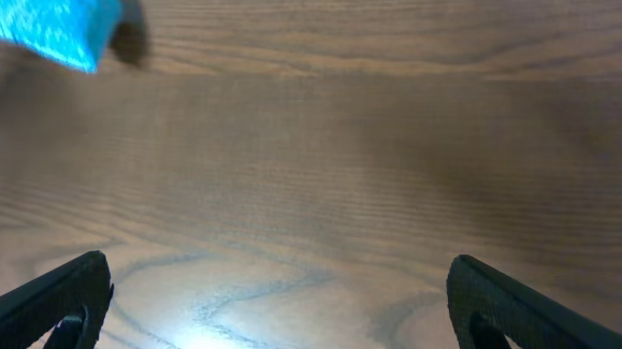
Expressed in the hand's own frame, the displacement to the sky-blue cloth at pixel (43, 9) is 208 mm to the left, 61 mm up and 260 mm forward.
